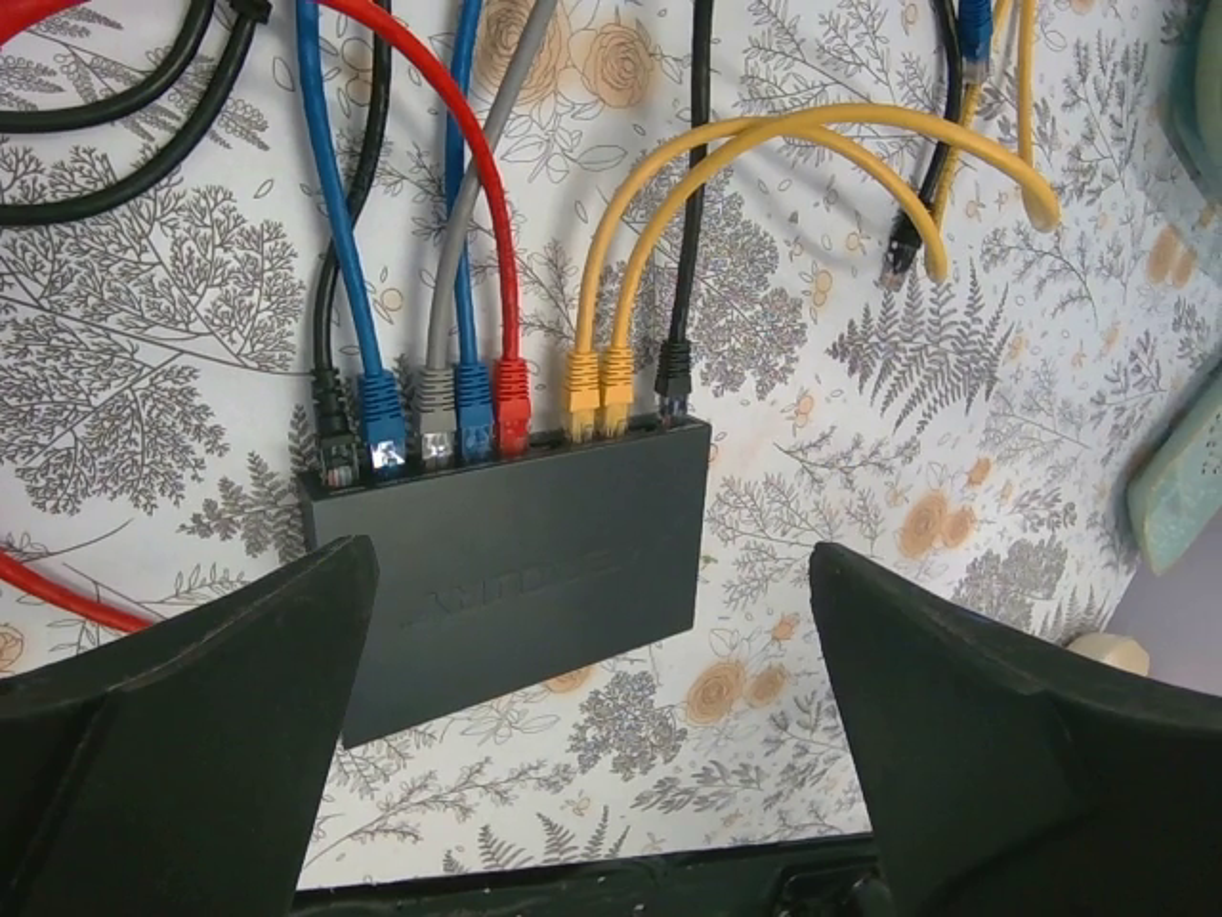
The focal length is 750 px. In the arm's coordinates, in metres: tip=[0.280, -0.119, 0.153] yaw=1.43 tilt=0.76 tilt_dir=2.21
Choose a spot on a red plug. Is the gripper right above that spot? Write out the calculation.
Red plug: pixel (510, 386)
Where the gripper would land: (388, 410)
Gap right in the image: about 0.044 m
Gap up in the image: about 0.001 m
Image right, in the arm's axes = (cos(yaw), sin(yaw)) = (cos(1.43), sin(1.43)) = (0.140, 0.990)
Image up, in the arm's axes = (-sin(yaw), cos(yaw)) = (-0.990, 0.140)
Move = gap right * image right + gap up * image up = 0.044 * (0.140, 0.990) + 0.001 * (-0.990, 0.140) = (0.005, 0.044) m
Target = tip + move = (0.280, -0.119) + (0.005, 0.044) = (0.285, -0.075) m
Distance to move = sqrt(0.005^2 + 0.044^2) = 0.044 m
Lined up (within 0.02 m)? 0.044 >= 0.02, so no
